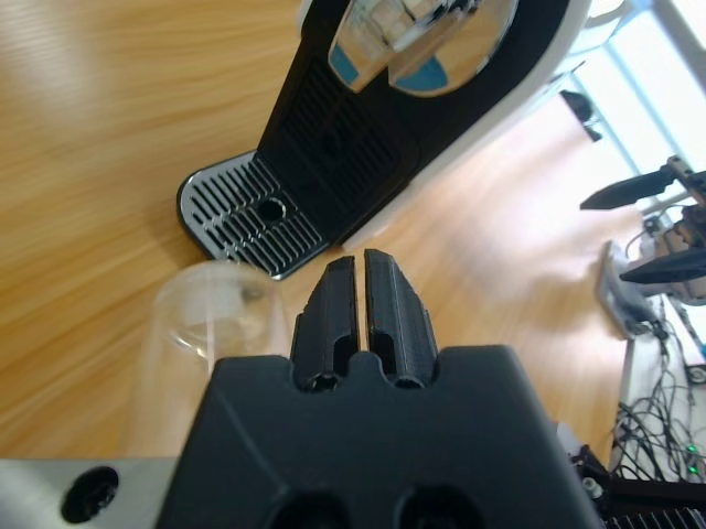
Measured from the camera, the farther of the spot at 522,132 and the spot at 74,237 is the spot at 522,132.
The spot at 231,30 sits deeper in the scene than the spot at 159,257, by 0.091 m.
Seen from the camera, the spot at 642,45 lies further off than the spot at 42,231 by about 1.552 m.
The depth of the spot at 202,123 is 0.238 m.
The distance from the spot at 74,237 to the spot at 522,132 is 0.648 m.
